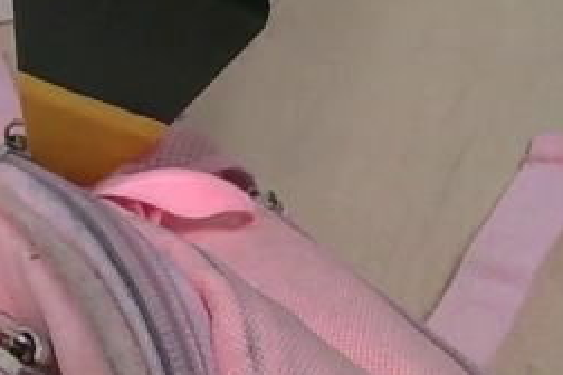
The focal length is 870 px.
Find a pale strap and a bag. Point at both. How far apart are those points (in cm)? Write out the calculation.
Pale strap: at (474, 318), depth ~ 28.7 cm
Bag: at (68, 318), depth ~ 12.8 cm
Gap across the image ~ 11.8 cm
Depth gap = 28.7 - 12.8 = 15.9 cm
Straight-line distance = sqrt(gap across the image**2 + depth gap**2) = sqrt(11.8**2 + 15.9**2) = 19.8 cm
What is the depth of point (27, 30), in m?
0.189
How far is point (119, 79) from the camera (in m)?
0.194
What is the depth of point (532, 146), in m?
0.326
